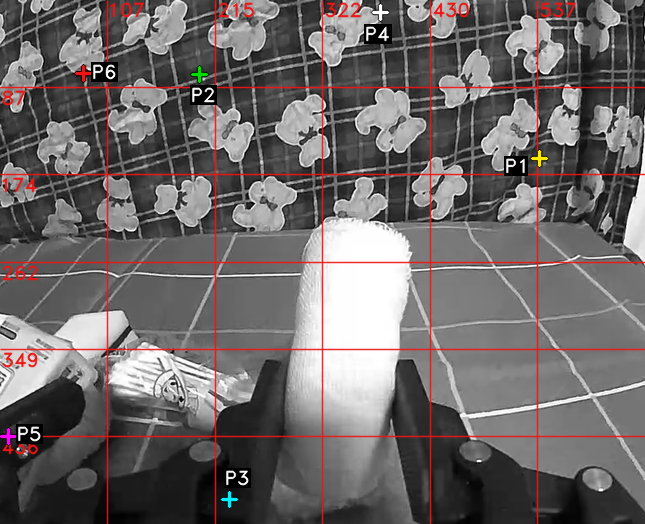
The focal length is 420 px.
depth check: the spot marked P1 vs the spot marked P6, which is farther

the spot marked P1

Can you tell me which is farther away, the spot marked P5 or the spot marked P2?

the spot marked P2

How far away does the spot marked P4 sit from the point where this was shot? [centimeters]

~37.8 centimetres

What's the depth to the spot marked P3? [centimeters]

~6.8 centimetres

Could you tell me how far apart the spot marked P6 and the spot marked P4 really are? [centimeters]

~33.4 centimetres

